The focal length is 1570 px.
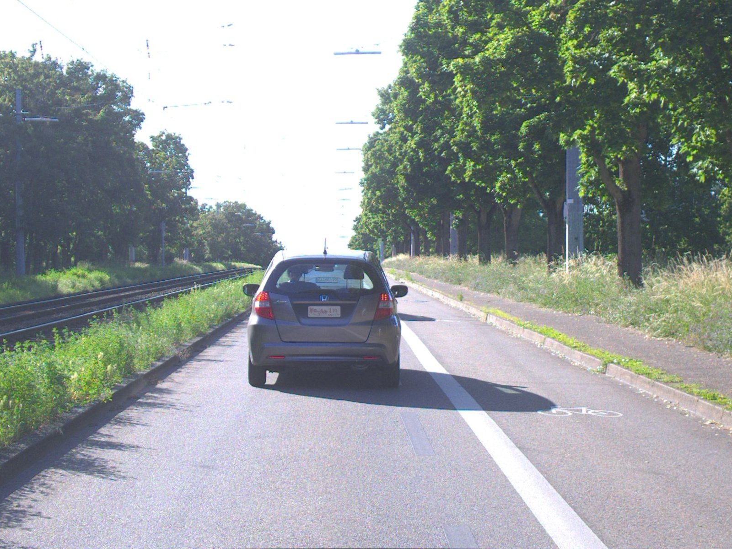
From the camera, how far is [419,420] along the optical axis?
14006 millimetres

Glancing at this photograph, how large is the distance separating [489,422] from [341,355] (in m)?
2.54

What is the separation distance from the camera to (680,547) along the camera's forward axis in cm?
817

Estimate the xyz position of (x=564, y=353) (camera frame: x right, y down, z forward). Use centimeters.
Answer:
(299, 119, 2371)

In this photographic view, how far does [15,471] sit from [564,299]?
92.4ft

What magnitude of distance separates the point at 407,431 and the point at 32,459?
12.3ft

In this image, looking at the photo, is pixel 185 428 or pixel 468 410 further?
pixel 468 410

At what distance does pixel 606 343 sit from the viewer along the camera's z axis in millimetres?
23667

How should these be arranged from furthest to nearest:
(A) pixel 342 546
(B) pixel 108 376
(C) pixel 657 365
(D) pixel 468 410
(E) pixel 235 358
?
(E) pixel 235 358, (C) pixel 657 365, (D) pixel 468 410, (B) pixel 108 376, (A) pixel 342 546

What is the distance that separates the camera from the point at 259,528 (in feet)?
28.4

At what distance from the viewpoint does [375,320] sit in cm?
1608

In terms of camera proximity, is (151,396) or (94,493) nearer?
(94,493)

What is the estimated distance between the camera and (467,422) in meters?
13.9

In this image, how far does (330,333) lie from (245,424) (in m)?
2.62

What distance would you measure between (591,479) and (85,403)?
4.98 metres

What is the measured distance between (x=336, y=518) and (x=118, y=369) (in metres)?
7.07

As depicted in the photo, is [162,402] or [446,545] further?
[162,402]

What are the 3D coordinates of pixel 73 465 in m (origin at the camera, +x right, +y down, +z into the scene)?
(-2.05, 1.33, 10.96)

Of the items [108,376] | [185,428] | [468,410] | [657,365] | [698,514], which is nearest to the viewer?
[698,514]

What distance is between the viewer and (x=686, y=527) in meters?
8.84

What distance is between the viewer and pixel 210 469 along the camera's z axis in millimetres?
10905

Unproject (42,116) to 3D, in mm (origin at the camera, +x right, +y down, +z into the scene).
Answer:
(-15668, -7578, 75767)

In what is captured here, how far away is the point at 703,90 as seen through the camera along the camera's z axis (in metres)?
22.8
